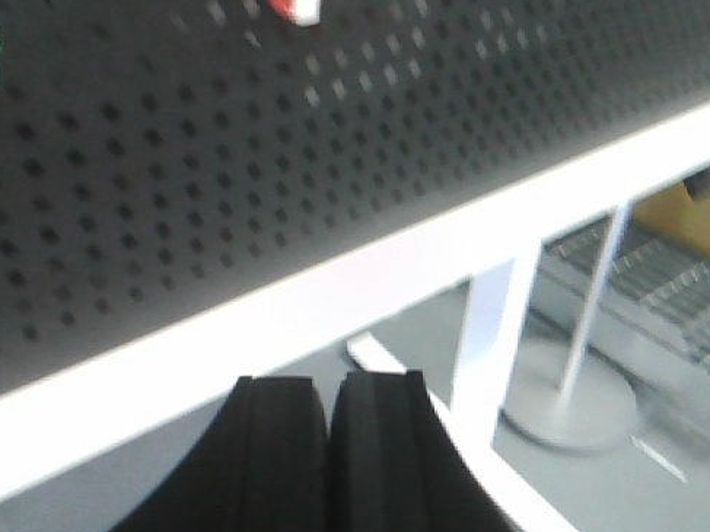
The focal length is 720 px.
Compared to point (177, 66), how much farther from the lens is point (270, 333), in centimeters? -> 9.9 cm
Compared to point (292, 483), how much farther from the lens is point (569, 206), in centimeters? -> 41.8 cm
Compared to point (285, 385), how much farther from the lens is point (608, 455), in centimeters? -> 127.6 cm
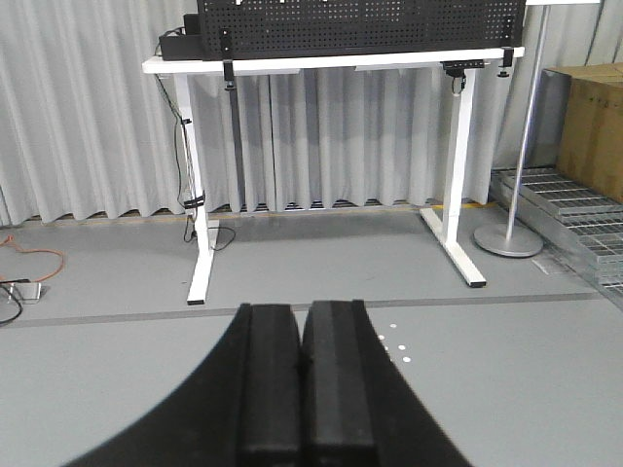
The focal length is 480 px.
Compared to point (115, 269), how much farther from the lens is point (402, 225), in centimeters? -> 30.8 cm
Compared to point (102, 418), how much farther from the lens is point (463, 285), in centimeters? -> 53.6 cm
